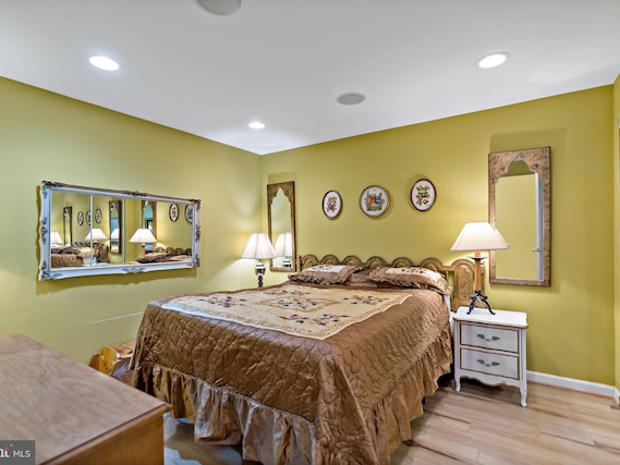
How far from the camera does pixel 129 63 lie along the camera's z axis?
2.22 m

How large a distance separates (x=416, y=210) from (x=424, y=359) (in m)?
1.63

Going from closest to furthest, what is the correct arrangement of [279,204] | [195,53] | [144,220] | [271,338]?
1. [271,338]
2. [195,53]
3. [144,220]
4. [279,204]

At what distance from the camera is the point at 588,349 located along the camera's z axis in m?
2.67

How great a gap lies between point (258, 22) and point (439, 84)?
59.2 inches

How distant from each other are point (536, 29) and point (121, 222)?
137 inches

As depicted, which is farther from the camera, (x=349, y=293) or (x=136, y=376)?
(x=349, y=293)

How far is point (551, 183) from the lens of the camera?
9.23 ft

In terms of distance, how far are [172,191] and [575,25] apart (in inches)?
138

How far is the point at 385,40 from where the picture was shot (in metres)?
2.00

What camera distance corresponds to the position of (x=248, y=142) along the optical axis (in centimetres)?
406

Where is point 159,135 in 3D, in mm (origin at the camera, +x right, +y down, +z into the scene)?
(-1571, -1011, 3400)

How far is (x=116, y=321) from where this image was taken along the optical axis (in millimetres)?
2990

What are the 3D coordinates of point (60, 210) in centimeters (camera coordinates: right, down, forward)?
(-203, -18, 265)

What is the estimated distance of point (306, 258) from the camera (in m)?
4.16

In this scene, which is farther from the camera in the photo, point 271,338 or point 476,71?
point 476,71

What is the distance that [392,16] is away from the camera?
1786mm

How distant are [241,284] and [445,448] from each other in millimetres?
2961

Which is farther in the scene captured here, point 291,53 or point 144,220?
point 144,220

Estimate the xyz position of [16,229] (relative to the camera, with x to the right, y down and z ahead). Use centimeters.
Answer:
(-221, -2, 244)

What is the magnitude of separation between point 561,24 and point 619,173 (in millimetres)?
1278

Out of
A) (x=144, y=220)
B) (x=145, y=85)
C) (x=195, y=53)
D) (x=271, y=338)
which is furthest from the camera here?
(x=144, y=220)

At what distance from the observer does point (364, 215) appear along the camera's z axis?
12.4 feet
